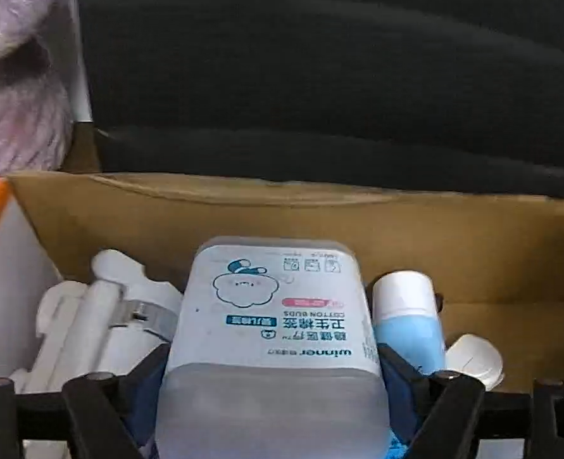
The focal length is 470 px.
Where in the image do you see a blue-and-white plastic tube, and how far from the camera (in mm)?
[407, 324], 178 mm

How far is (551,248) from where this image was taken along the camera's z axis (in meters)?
0.188

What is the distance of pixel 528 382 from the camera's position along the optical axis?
7.45 inches

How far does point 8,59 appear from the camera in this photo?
190mm

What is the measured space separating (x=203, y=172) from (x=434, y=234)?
0.331 feet

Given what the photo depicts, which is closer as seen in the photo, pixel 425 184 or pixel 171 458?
pixel 171 458

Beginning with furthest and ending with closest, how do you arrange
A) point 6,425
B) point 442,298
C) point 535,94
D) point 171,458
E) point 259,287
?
point 442,298 → point 535,94 → point 259,287 → point 171,458 → point 6,425

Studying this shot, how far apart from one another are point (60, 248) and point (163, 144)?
0.202ft

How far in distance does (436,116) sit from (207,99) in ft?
0.304

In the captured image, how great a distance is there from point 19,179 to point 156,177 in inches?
2.05

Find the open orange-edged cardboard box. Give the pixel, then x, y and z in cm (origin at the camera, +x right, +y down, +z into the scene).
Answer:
(313, 203), at (1.1, -0.9, 16.6)

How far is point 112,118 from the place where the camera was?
0.611ft

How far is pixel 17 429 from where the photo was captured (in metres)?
0.072

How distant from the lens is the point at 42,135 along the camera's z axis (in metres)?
0.232

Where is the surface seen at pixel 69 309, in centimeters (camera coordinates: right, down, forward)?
(-7.9, 2.9, 16.2)

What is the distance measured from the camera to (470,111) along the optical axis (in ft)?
0.593

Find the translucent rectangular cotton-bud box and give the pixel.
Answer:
(274, 349)

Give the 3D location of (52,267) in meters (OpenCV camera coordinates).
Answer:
(-0.096, 0.016, 0.181)

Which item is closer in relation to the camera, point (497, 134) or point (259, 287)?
point (259, 287)

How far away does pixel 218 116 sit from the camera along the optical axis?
0.188 meters
